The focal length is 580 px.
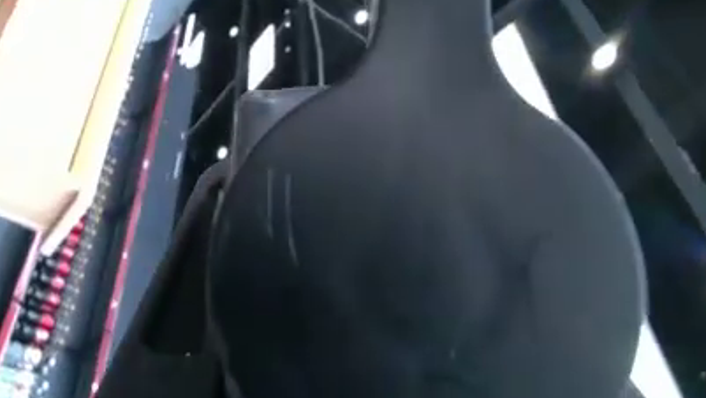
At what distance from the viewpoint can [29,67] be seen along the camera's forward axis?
0.831 metres

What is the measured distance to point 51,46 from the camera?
0.897 metres

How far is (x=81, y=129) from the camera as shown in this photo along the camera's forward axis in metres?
0.793

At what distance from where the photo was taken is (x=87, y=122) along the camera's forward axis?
0.800m

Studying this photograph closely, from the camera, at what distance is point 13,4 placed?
532 mm

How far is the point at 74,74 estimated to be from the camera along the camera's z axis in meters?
0.882
